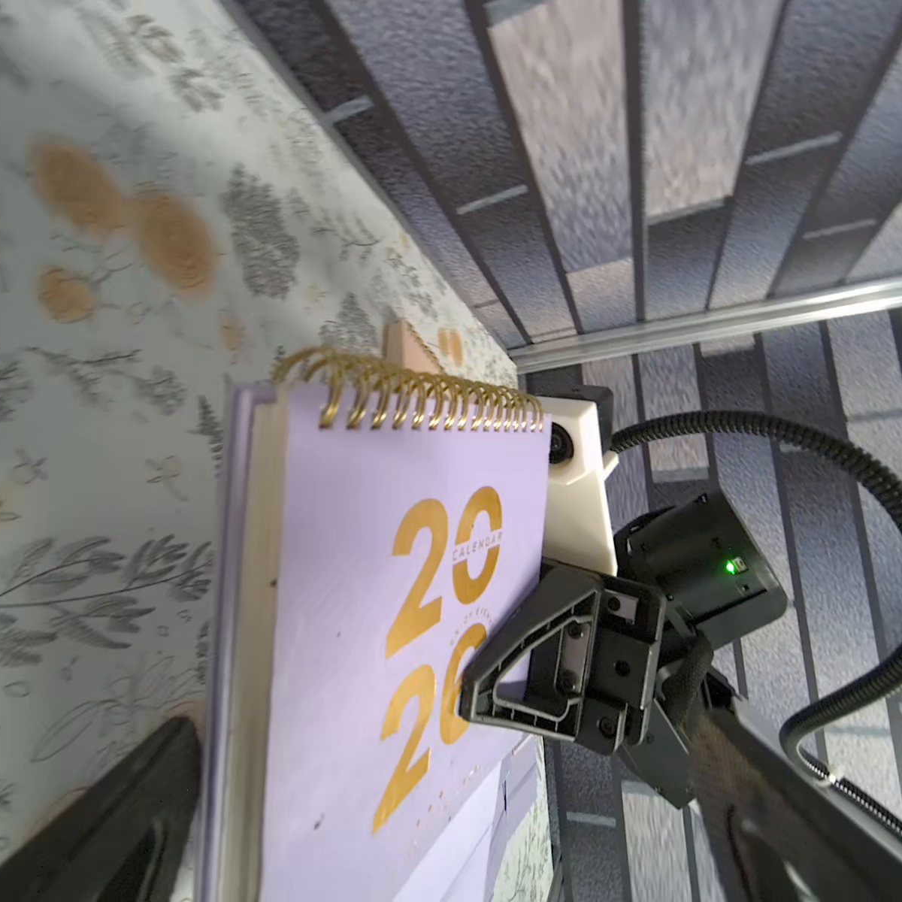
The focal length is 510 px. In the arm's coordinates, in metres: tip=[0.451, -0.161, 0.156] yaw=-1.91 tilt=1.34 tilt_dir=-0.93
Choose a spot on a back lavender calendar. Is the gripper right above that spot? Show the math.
Back lavender calendar: at (381, 561)
Going straight down, the gripper lands at: (316, 733)
Gap right in the picture ≈ 0.006 m
Gap up in the picture ≈ 0.035 m
Picture right, in the arm's axes = (cos(yaw), sin(yaw)) = (cos(-1.91), sin(-1.91)) = (-0.333, -0.943)
Picture up, in the arm's axes = (-sin(yaw), cos(yaw)) = (0.943, -0.333)
Move = gap right × picture right + gap up × picture up = 0.006 × (-0.333, -0.943) + 0.035 × (0.943, -0.333) = (0.031, -0.017) m
Target = tip + move = (0.451, -0.161) + (0.031, -0.017) = (0.482, -0.178) m
Length of the move = √(0.031² + (-0.017)²) = 0.035 m
Lined up (within 0.02 m)? 0.035 ≥ 0.02, so no
